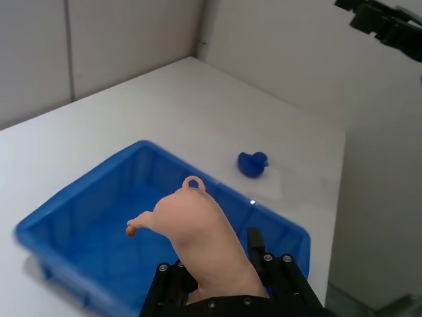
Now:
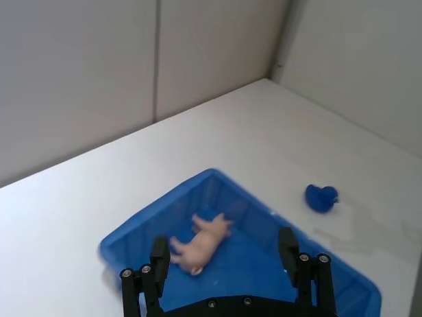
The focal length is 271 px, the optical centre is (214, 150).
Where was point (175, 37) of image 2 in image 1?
[89, 2]
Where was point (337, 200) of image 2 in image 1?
[267, 164]
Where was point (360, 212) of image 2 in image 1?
[286, 173]
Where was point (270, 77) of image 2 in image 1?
[196, 56]
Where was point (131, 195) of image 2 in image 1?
[52, 178]
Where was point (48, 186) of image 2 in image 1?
out of view
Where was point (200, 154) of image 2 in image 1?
[129, 131]
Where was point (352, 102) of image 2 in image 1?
[273, 77]
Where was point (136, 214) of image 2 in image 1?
[60, 191]
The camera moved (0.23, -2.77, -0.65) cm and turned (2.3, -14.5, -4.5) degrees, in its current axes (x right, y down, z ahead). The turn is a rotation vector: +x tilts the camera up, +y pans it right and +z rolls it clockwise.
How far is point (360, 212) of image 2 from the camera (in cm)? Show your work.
In image 1: (286, 173)
Lens distortion: small
Corrected for the turn = (286, 173) rotated by (-2.3, 14.5, 4.5) degrees = (364, 196)
Shift in y = 196 - 212 = -16 px
Pixels from centre = 196 - 150 = 46 px
Depth = (focal length × move down - pixels from centre × move ahead) / shift = (271 × (-2.77) - 46 × (-0.65)) / (-16) = (-750.67 - (-29.9)) / (-16) = -720.77 / (-16) = 45.0 cm
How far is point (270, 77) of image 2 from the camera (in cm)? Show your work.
In image 1: (196, 56)
Lens distortion: small
Corrected for the turn = (196, 56) rotated by (-2.3, 14.5, 4.5) degrees = (272, 68)
Shift in y = 68 - 77 = -9 px, too small to triangulate
Depth by eye ≈ 80.3 cm
